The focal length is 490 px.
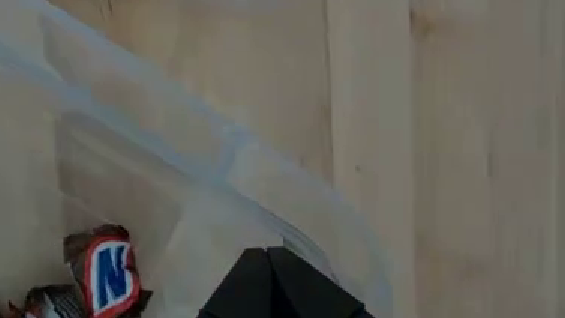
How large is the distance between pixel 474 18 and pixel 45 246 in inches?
9.89

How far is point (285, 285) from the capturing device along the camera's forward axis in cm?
8.4

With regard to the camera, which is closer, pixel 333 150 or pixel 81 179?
pixel 81 179

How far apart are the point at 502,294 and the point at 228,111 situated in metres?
0.194

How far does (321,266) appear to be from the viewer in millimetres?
259

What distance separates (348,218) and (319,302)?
7.40 inches

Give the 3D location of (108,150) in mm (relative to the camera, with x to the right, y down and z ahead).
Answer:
(-82, -4, 221)

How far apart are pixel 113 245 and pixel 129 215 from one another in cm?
2.8

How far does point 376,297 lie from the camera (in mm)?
271

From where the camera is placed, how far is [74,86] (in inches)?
8.44

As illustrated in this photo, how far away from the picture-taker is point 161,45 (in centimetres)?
22.7

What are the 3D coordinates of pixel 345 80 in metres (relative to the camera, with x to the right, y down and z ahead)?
(0.031, -0.040, 0.258)

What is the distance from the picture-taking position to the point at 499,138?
290 millimetres

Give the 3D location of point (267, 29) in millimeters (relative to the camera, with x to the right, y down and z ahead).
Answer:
(-8, -63, 243)

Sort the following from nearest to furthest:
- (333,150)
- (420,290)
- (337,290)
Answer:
(337,290)
(333,150)
(420,290)

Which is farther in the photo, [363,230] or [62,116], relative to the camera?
[363,230]

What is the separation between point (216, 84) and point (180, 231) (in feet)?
0.243

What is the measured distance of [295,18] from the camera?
248 millimetres

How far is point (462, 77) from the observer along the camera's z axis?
0.280 m

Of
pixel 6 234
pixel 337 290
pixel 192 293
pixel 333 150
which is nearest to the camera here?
pixel 337 290

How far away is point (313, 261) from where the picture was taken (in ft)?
0.845

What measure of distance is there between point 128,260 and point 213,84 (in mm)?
93

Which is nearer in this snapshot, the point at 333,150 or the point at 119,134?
the point at 119,134
